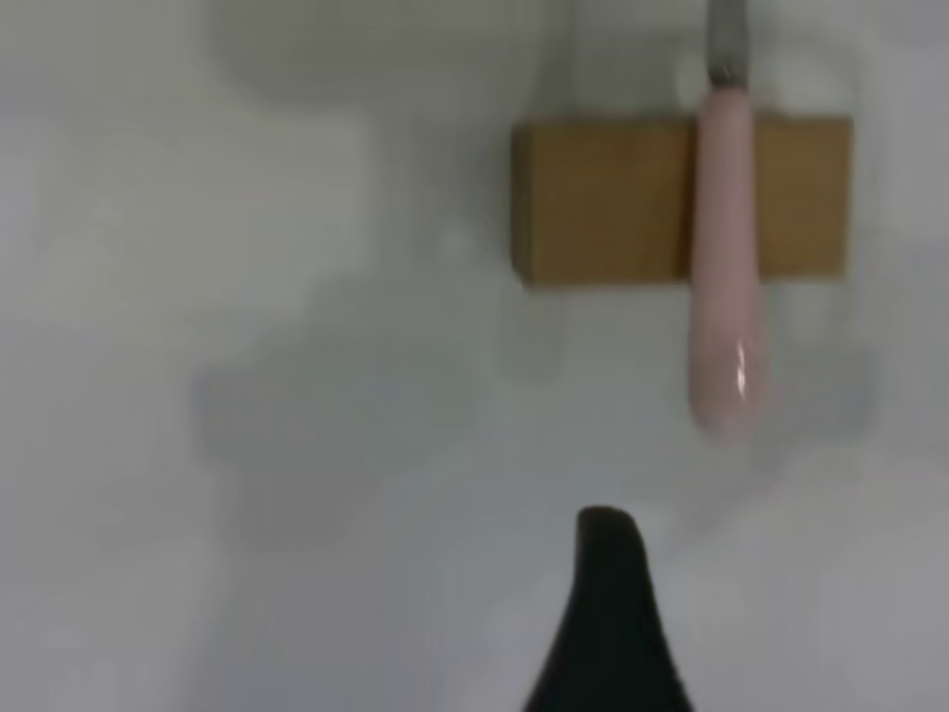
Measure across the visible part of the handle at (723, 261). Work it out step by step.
Physical span ≈ 1.2 cm
Opposite edges: (693, 261), (756, 261)
Span in pixels = 756 - 693 = 63 px
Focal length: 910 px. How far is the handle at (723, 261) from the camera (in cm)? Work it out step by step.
Distance from the camera = focal length × physical span / span in pixels = 910 × 1.2 / 63 = 17.3 cm
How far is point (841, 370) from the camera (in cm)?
22.9
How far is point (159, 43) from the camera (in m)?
0.202
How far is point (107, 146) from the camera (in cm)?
20.5
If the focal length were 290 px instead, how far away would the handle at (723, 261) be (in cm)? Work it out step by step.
Distance from the camera = focal length × physical span / span in pixels = 290 × 1.2 / 63 = 5.5 cm
